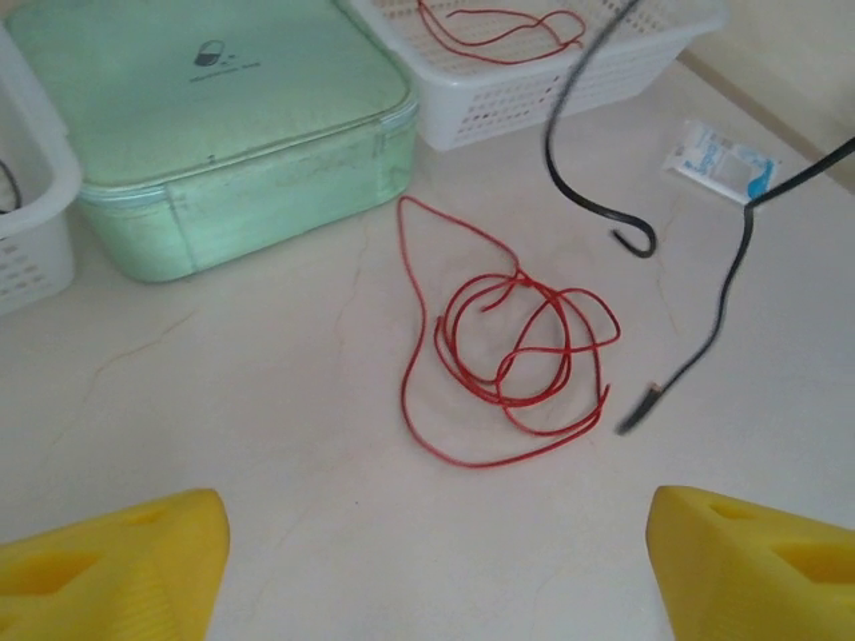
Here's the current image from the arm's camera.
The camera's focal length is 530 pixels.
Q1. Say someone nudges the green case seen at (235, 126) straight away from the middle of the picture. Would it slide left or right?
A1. Left

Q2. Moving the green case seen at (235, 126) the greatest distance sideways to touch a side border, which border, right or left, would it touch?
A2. Right

